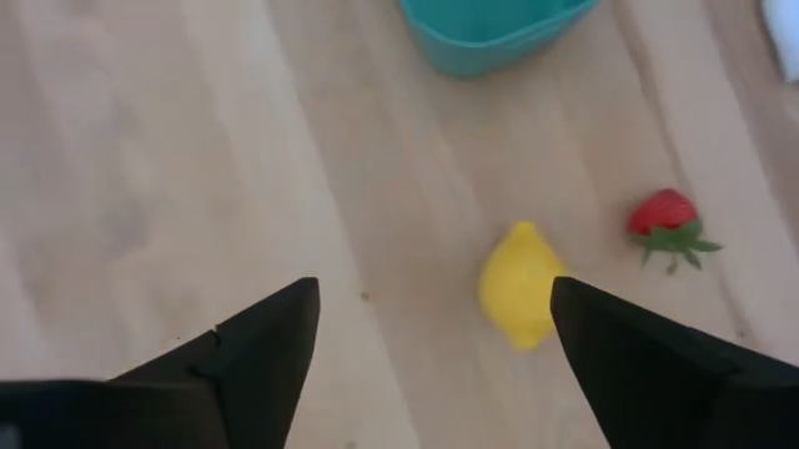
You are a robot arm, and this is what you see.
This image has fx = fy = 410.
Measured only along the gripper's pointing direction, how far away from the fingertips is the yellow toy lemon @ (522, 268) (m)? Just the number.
0.081
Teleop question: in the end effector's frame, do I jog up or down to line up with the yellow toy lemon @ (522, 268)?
down
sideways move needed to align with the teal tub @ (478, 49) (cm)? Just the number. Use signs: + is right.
2.2
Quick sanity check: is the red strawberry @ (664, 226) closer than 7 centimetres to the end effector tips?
nope
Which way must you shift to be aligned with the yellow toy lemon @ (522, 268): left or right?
right
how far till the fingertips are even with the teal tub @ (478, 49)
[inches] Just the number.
3.5
